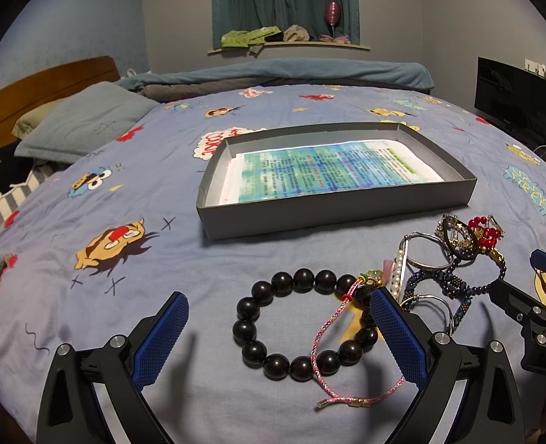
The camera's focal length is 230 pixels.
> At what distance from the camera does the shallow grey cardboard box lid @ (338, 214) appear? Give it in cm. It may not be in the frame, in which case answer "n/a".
~18.8 cm.
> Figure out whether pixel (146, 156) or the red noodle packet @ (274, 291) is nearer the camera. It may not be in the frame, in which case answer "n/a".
n/a
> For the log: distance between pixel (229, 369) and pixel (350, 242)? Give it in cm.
~13.0 cm.
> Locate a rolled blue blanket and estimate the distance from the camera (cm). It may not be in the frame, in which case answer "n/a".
(280, 72), 98.4 cm
